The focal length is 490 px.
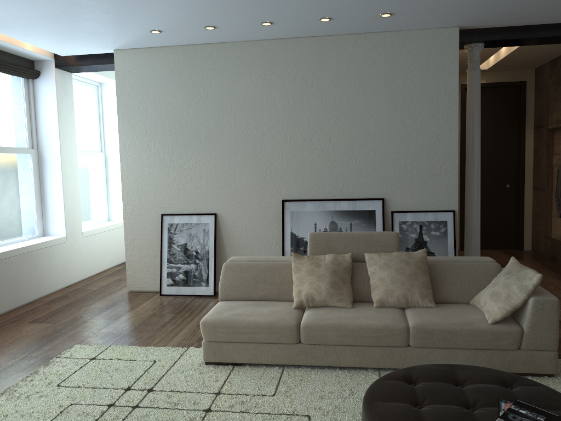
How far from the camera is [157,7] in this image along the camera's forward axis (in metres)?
4.40

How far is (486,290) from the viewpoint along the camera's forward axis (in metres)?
3.67

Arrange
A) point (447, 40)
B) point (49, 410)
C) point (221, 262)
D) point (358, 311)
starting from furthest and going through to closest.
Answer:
point (221, 262), point (447, 40), point (358, 311), point (49, 410)

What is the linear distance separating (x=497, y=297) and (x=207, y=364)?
7.28 feet

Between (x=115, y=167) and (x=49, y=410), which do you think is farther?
(x=115, y=167)

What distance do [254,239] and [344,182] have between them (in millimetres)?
1278

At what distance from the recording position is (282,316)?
372cm

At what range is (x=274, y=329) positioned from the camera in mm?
3622

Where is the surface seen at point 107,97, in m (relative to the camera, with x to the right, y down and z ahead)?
(-2.90, -1.88, 8.13)

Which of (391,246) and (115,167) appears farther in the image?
(115,167)

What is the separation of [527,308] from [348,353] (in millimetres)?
1288

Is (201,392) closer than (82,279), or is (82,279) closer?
(201,392)

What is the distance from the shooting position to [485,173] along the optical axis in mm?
8256

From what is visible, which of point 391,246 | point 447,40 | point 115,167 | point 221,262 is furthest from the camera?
point 115,167

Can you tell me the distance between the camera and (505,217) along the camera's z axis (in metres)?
8.27

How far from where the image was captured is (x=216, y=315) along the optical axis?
3806 mm

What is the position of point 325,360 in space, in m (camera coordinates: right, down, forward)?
(0.33, 1.11, 3.60)

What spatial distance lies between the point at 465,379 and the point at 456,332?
2.67 feet

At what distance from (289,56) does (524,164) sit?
475 cm

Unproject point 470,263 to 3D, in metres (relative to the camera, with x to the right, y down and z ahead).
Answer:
(1.57, 0.44, 4.03)

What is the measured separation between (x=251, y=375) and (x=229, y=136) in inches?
121

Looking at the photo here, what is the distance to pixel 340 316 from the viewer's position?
3.70 metres

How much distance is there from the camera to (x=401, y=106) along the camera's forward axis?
17.9 feet
